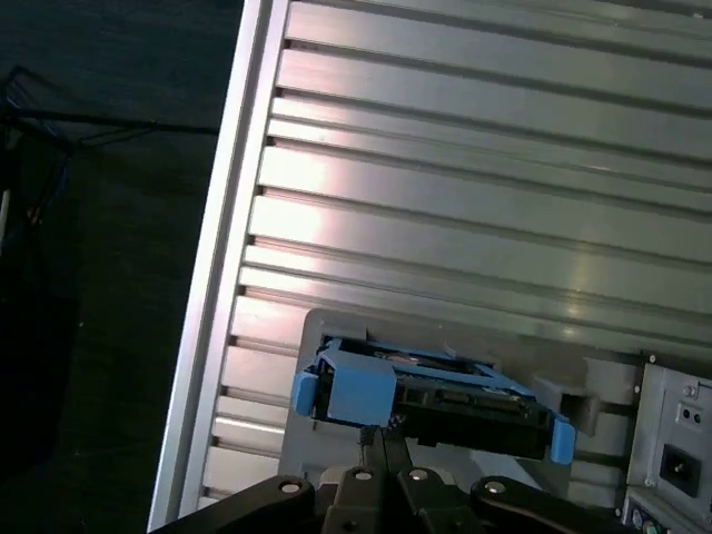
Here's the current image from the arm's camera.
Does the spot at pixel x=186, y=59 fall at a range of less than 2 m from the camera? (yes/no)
yes

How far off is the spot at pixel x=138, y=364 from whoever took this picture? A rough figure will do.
1.14 m

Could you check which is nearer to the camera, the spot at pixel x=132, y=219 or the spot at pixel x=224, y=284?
the spot at pixel x=224, y=284

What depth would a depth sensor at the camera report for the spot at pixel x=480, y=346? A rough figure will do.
0.33 m

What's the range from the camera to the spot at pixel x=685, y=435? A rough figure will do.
0.29 m

